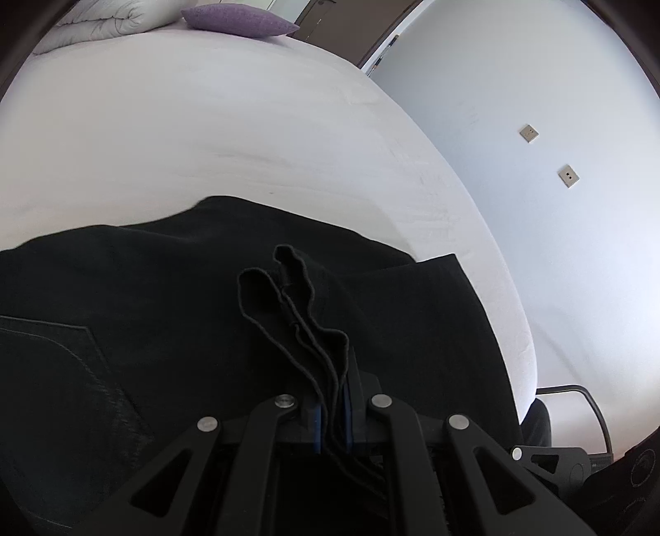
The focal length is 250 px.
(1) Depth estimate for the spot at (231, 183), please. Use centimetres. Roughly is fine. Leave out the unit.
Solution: 19
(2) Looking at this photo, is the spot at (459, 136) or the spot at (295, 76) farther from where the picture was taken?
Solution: spot at (459, 136)
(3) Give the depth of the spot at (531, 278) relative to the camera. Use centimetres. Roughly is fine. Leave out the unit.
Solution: 112
